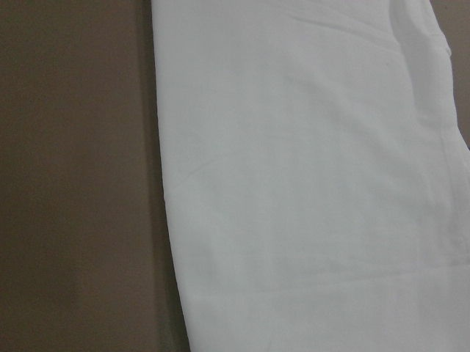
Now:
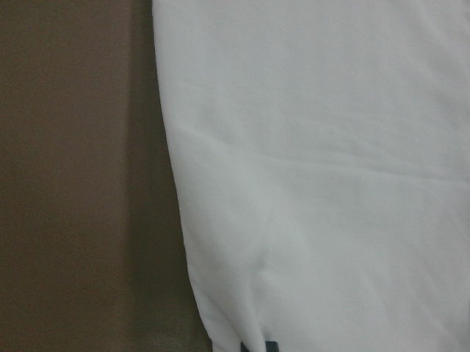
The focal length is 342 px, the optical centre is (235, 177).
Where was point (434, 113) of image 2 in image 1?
[399, 216]
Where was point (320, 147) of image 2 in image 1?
[306, 270]
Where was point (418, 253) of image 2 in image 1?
[396, 342]
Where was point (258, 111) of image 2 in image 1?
[253, 252]
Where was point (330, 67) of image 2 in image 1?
[308, 199]
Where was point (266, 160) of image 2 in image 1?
[263, 293]
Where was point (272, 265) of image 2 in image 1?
out of view
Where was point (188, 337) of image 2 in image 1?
out of view
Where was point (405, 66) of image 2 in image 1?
[371, 181]
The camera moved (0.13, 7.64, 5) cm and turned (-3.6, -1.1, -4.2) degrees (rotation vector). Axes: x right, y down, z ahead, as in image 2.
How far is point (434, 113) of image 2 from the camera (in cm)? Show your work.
In image 1: (399, 216)
Lens distortion: small
Corrected for the turn = (399, 216) rotated by (3.6, 1.1, 4.2) degrees = (404, 207)
Shift in y = 207 - 113 = 94 px
Pixels from centre = 207 - 177 = 30 px
Depth = (focal length · move down - pixels from centre · move ahead) / shift = (342 · 7.64 - 30 · 5) / 94 = (2612.88 - 150) / 94 = 2462.88 / 94 = 26.2 cm
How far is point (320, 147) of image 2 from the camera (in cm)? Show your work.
In image 1: (306, 270)
Lens distortion: small
Corrected for the turn = (306, 270) rotated by (3.6, 1.1, 4.2) degrees = (306, 253)
Shift in y = 253 - 147 = 106 px
Pixels from centre = 253 - 177 = 76 px
Depth = (focal length · move down - pixels from centre · move ahead) / shift = (342 · 7.64 - 76 · 5) / 106 = (2612.88 - 380) / 106 = 2232.88 / 106 = 21.1 cm
